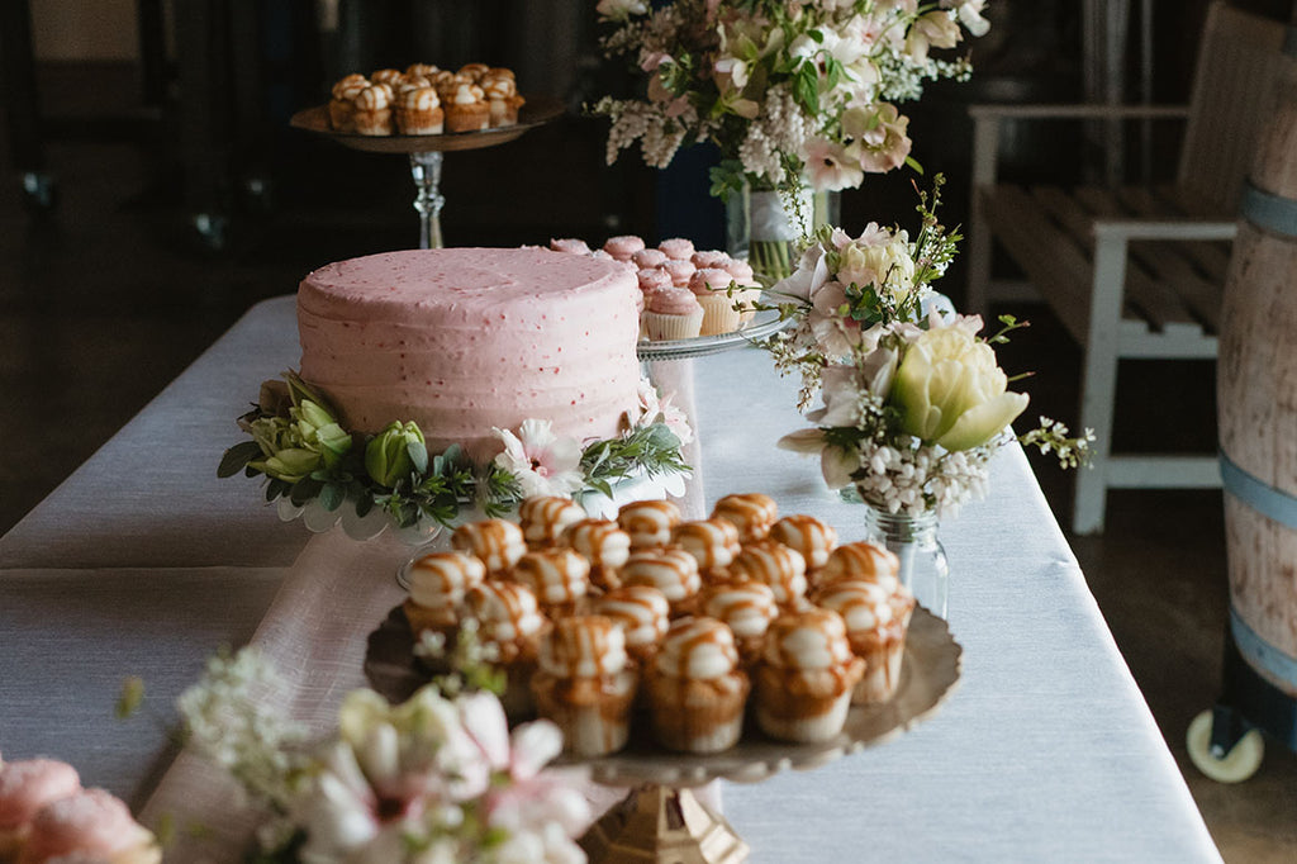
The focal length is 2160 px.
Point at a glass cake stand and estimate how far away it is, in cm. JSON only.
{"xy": [670, 777], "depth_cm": 103.8}
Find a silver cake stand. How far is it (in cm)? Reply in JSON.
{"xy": [432, 153], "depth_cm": 226.2}
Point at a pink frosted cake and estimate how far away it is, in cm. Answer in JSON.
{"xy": [474, 342], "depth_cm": 140.5}
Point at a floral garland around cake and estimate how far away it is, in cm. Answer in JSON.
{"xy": [442, 476], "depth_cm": 138.1}
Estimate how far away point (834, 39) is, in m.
1.886
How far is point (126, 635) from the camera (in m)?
1.467
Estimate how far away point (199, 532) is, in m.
1.663
